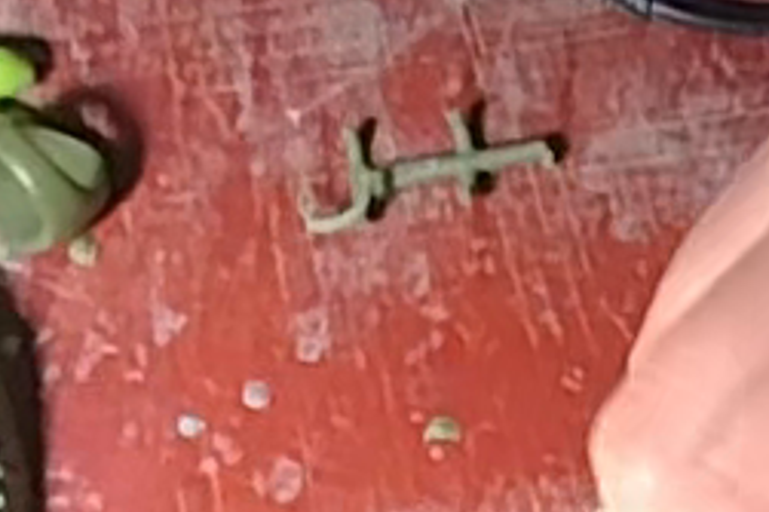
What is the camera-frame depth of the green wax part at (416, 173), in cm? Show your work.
Edge pixels: (303, 224), (564, 142)
True size parallel to the image plane ≈ 4.7 cm
Size in the image = √((564 − 303)² + (224 − 142)²) = 274 px
Focal length ≈ 1730 px
Depth = focal length × true size ÷ size in the image = 1730 × 4.7 ÷ 274 = 29.7 cm
